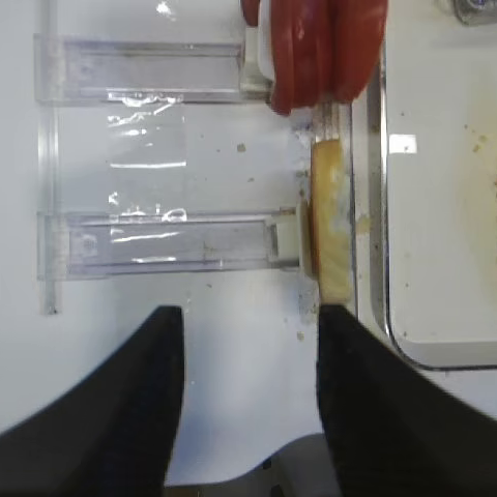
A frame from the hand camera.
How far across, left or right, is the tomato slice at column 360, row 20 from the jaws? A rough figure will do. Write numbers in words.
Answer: Fifty-five millimetres right.
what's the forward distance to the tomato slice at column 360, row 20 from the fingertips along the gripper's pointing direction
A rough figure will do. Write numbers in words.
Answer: One hundred fifty-nine millimetres.
